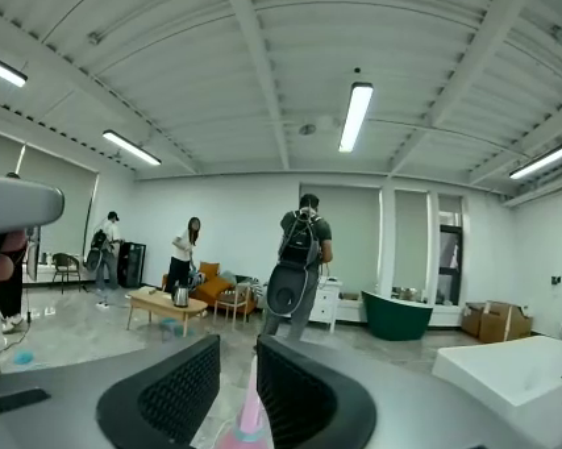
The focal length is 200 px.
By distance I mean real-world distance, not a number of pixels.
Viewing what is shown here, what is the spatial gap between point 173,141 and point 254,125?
1491 mm

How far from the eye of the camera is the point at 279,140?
2735mm

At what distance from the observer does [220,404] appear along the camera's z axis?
3.396 ft

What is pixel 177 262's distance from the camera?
2.822m

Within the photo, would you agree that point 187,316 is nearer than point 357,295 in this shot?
Yes

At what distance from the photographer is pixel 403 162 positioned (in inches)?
121.10

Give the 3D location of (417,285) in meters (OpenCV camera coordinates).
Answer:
(2.745, 1.123, 3.612)

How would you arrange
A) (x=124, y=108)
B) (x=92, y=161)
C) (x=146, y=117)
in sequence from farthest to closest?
(x=92, y=161), (x=146, y=117), (x=124, y=108)

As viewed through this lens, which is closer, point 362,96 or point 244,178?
point 362,96

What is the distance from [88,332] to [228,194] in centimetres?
330.3

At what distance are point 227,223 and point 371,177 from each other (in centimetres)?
296.1

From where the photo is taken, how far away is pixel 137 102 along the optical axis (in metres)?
1.935

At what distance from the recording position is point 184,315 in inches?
68.06

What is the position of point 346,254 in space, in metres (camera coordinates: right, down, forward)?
(1.250, 0.555, 3.760)

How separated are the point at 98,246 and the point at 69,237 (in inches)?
36.20

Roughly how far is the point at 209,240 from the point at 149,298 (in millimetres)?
2079

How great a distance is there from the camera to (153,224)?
12.748 ft

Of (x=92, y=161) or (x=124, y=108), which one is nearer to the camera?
(x=124, y=108)

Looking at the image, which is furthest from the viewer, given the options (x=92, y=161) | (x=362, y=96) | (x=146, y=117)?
(x=92, y=161)

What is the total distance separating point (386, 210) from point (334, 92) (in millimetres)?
2462

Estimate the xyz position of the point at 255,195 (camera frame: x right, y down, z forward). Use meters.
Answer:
(-0.479, -0.573, 3.877)

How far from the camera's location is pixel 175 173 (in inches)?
156.24

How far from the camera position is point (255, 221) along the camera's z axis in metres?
3.803
